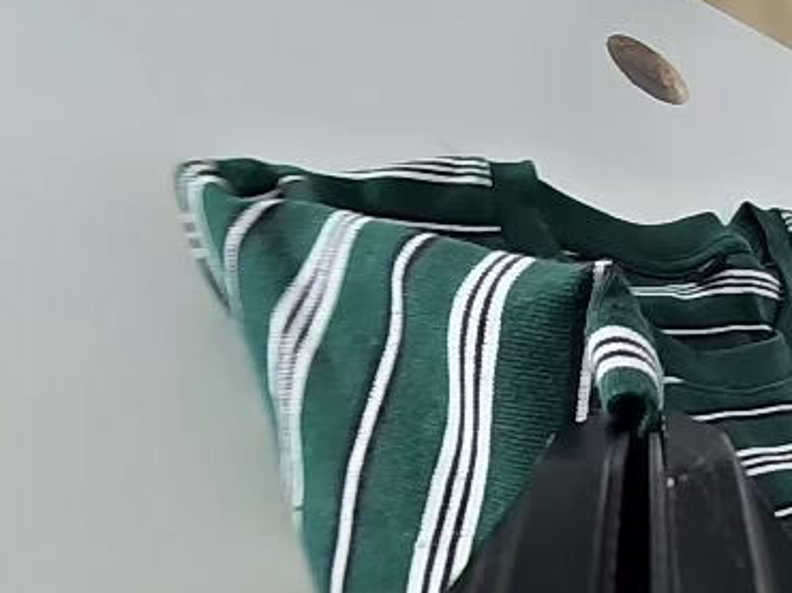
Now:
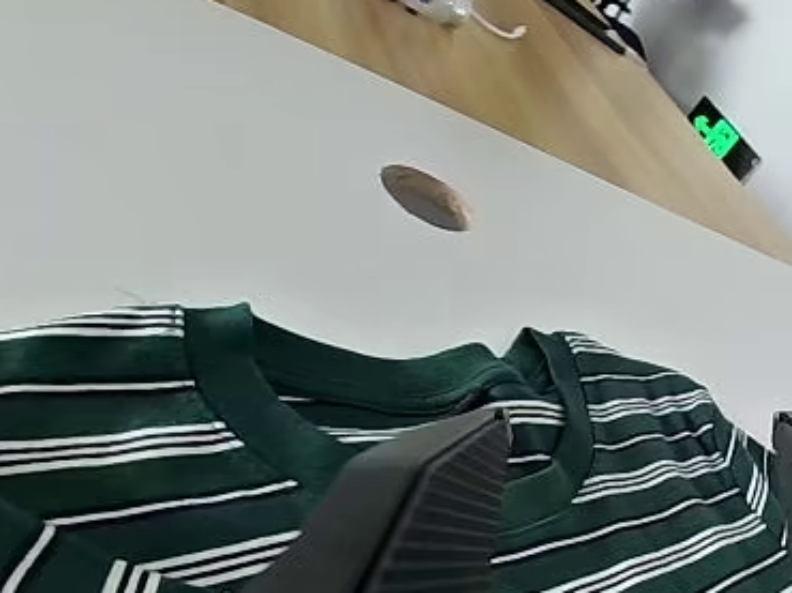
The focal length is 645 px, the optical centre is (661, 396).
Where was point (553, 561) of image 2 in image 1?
[782, 422]
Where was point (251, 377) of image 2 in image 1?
[539, 229]
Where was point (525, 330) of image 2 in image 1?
[745, 205]
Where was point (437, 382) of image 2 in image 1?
[678, 247]
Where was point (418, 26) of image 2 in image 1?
out of view
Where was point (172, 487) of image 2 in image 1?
hidden
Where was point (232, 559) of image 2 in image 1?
hidden
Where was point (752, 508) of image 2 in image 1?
out of view
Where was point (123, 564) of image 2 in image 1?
moved
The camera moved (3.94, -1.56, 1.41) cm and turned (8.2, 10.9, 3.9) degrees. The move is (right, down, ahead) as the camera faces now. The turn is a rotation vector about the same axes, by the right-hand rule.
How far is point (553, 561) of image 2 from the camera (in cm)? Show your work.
Match in image 1: (782, 422)
Lens distortion: small
Corrected for the turn = (782, 422) rotated by (-8.2, -10.9, -3.9) degrees = (663, 510)
Parallax in x = 663 − 553 = 110 px
Pixels from centre = 663 − 661 = 2 px
Depth = (focal length × move right − pixels from centre × move ahead) / parallax = (645 × 3.94 − 2 × 1.41) / 110 = (2541.3 − 2.82) / 110 = 2538.48 / 110 = 23.1 cm
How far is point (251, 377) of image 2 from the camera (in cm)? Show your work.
Match in image 1: (539, 229)
Lens distortion: small
Corrected for the turn = (539, 229) rotated by (-8.2, -10.9, -3.9) degrees = (402, 331)
Parallax in x = 402 − 251 = 151 px
Pixels from centre = 402 − 661 = -259 px
Depth = (focal length × move right − pixels from centre × move ahead) / parallax = (645 × 3.94 − (-259) × 1.41) / 151 = (2541.3 − (-365.19)) / 151 = 2906.49 / 151 = 19.2 cm
